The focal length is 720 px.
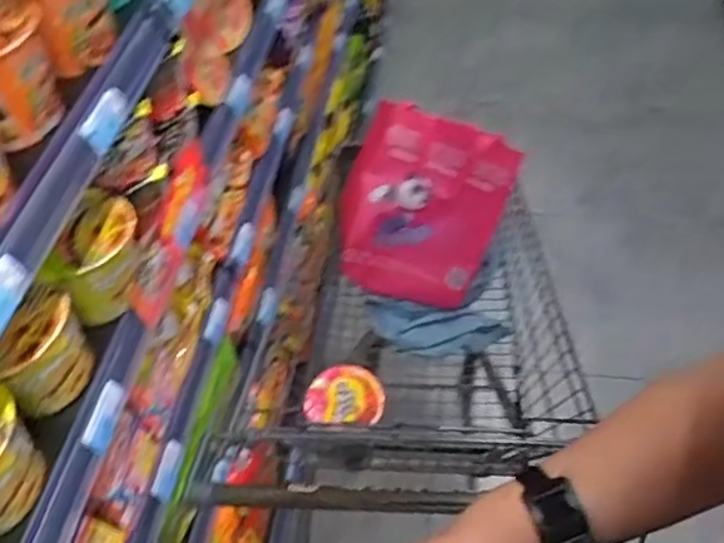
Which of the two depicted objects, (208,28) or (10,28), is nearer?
(10,28)

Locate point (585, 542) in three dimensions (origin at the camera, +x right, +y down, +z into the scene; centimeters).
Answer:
(15.1, 18.3, 48.2)

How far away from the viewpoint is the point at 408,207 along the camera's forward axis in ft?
4.317

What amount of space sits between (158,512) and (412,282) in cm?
62.1

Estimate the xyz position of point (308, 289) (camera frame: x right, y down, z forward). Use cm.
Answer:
(-12.6, 4.3, 169.6)

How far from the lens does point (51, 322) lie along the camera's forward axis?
74.5 centimetres

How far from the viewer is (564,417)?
1019mm

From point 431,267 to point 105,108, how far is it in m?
0.731

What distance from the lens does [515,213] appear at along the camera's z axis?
1.335 m

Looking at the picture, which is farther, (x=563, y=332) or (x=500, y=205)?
(x=500, y=205)

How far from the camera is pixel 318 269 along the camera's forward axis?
178.6 cm

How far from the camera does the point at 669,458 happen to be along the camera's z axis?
0.495 m

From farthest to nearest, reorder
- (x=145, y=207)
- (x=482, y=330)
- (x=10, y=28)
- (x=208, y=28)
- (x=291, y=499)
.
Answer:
(x=482, y=330), (x=208, y=28), (x=145, y=207), (x=291, y=499), (x=10, y=28)

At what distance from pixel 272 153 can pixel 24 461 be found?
0.972 meters

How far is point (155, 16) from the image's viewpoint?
91.0 centimetres

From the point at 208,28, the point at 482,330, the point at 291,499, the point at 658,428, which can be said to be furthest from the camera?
the point at 482,330

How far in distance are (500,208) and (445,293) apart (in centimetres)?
21.0

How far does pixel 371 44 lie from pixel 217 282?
1.574 metres

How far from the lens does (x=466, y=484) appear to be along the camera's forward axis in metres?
1.277

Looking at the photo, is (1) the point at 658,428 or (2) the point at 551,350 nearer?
(1) the point at 658,428

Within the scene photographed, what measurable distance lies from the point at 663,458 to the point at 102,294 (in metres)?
0.651

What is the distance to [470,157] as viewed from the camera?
4.195 feet

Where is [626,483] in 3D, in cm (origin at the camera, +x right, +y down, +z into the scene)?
(18.5, 14.8, 50.0)
